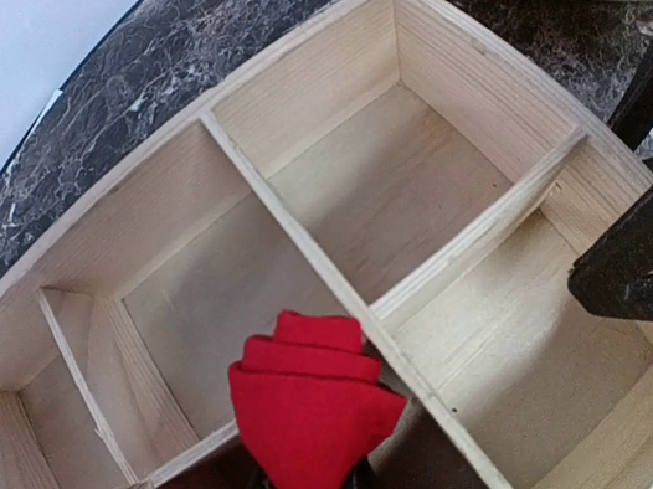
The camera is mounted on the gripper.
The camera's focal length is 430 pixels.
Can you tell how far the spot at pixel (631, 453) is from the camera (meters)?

The distance from the camera to the spot at pixel (631, 453) is 0.085 m.

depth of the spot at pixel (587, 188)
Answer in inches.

Relative to the camera, the spot at pixel (587, 188) sits at a depth of 4.2 in.

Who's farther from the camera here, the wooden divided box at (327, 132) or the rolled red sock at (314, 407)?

Depth comparison of the wooden divided box at (327, 132) and the rolled red sock at (314, 407): the farther is the wooden divided box.

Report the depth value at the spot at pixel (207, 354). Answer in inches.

The depth of the spot at pixel (207, 354) is 5.7 in.

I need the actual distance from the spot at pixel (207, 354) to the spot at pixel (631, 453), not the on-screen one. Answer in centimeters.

A string stretched from the spot at pixel (207, 354) to the spot at pixel (631, 453) would measure 13.9 cm.

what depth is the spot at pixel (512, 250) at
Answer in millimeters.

The estimated depth of the spot at pixel (512, 250) from the camera is 137 mm.

